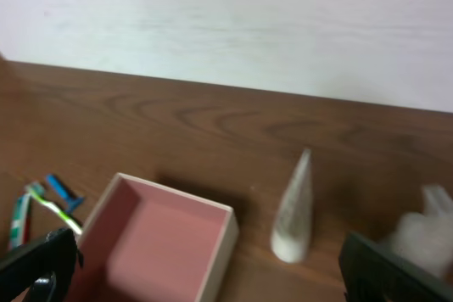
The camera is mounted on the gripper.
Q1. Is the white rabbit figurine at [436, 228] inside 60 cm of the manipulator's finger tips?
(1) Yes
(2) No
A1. 1

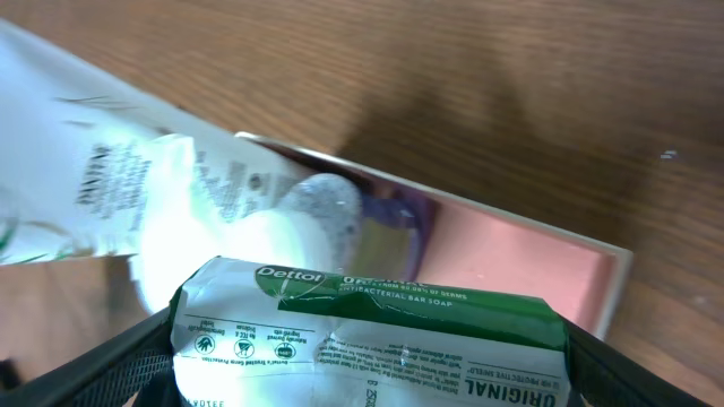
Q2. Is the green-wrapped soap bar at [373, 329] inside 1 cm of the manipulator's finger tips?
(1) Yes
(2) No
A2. 2

